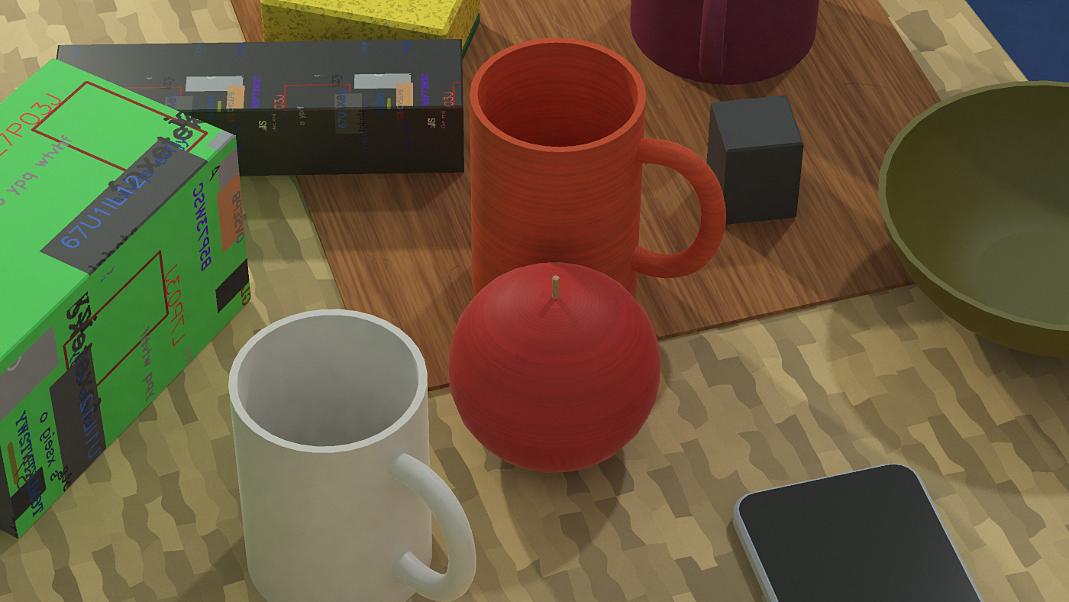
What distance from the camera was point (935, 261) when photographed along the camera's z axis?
3.689 feet

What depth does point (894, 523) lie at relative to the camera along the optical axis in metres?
1.03

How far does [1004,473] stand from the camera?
3.472 feet

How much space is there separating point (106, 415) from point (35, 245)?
8.0cm

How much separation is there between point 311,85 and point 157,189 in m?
0.14

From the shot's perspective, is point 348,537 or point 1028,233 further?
point 1028,233

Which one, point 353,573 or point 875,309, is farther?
point 875,309

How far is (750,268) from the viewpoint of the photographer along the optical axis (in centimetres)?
113.6

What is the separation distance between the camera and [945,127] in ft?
3.74

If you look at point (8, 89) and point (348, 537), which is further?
point (8, 89)

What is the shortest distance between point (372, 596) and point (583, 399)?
0.352ft

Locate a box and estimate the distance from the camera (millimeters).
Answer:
[305, 99], 1152 millimeters

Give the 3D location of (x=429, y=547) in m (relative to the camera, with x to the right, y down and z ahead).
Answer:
(-0.040, 0.093, 1.015)

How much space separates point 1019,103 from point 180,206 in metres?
0.36

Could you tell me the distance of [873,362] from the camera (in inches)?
43.33

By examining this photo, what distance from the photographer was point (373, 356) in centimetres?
99.3

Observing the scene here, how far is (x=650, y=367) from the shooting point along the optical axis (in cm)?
102.6

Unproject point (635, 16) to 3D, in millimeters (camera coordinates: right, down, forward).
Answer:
(46, -130, 1233)
